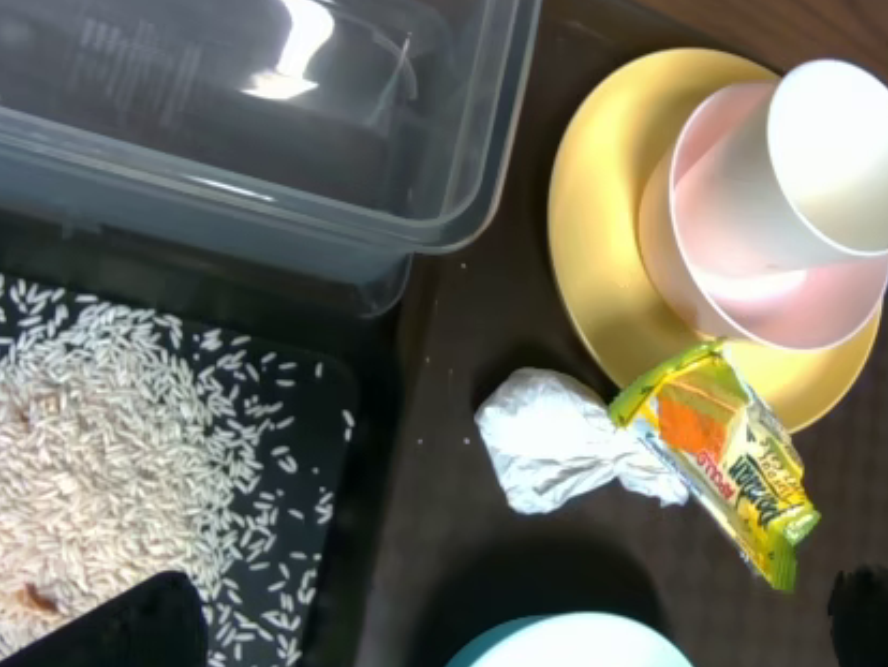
Q: Does the snack wrapper measure wider than 4.7 inches?
A: no
Q: For moving the white cup to the snack wrapper, state the direction in the image: up or down.
A: down
